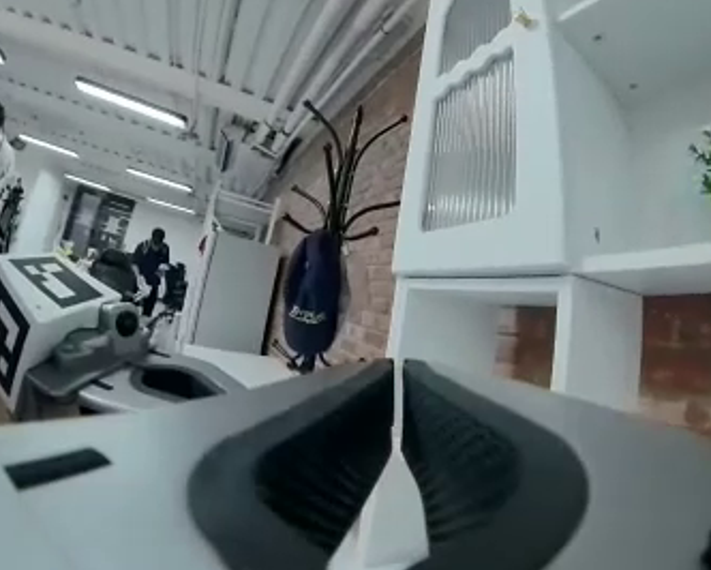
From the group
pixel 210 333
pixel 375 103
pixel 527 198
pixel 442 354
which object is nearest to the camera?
pixel 527 198

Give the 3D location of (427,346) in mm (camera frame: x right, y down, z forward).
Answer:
(113, 100, 521)

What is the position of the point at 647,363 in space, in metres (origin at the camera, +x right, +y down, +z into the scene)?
(0.440, 0.149, 0.395)

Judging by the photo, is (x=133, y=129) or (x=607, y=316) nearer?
(x=607, y=316)

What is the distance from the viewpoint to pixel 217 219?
313.9cm

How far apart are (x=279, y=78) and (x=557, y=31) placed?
284.6 centimetres

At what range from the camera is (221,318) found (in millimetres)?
2329

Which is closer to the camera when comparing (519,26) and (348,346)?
(519,26)

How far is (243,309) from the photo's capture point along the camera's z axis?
240.0 centimetres

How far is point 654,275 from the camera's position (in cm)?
22.5

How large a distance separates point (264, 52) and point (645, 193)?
2759 mm

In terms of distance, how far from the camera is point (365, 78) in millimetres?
1779

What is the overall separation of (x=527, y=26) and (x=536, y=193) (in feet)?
0.798

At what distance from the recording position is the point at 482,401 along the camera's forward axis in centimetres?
8.2

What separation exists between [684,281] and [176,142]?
535.2 cm

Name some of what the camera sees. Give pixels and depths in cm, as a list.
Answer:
- door [476,138]: 38.7 cm

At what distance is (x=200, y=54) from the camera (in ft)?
7.442

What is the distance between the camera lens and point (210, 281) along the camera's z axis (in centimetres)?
228.1
